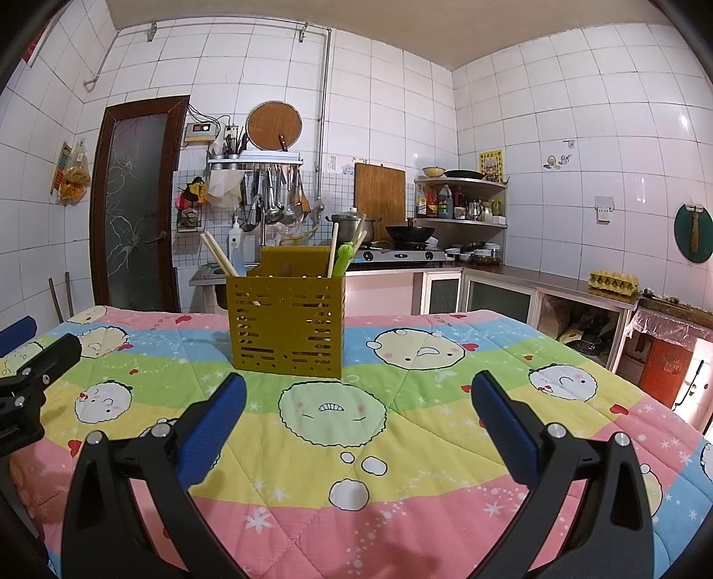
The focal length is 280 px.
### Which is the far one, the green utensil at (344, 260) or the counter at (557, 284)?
the counter

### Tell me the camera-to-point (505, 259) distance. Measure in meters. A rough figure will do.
2.0m

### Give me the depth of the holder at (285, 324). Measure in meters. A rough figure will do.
0.3m

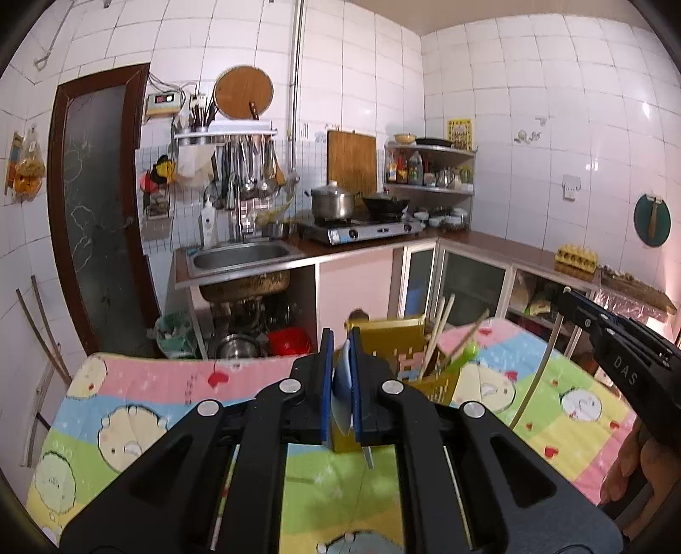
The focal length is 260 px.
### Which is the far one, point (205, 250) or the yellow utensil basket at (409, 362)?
point (205, 250)

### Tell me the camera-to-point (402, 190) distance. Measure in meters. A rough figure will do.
2.1m

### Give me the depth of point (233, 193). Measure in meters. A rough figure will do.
1.1m

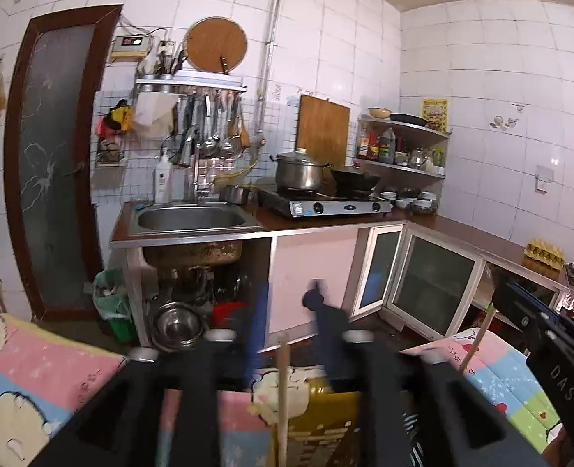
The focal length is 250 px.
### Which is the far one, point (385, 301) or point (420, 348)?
point (385, 301)

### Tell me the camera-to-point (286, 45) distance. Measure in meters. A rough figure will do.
1.3m

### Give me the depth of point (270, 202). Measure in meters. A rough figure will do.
1.3m

